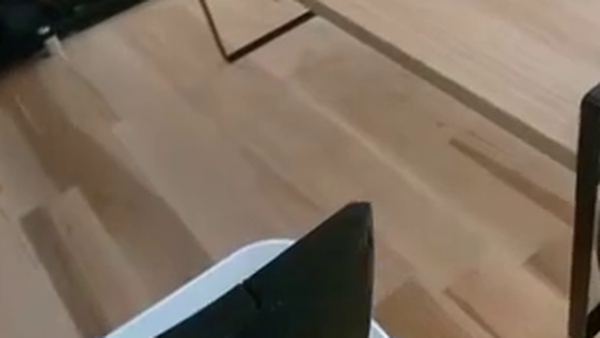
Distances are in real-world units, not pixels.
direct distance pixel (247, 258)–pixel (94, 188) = 29.0 cm
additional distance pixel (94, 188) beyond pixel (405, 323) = 15.5 cm
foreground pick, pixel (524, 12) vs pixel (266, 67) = pixel (524, 12)
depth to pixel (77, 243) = 49.9 cm
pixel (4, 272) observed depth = 49.5 cm
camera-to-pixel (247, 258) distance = 28.0 cm
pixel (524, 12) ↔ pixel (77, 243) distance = 35.3 cm
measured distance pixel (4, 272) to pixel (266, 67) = 25.8 cm
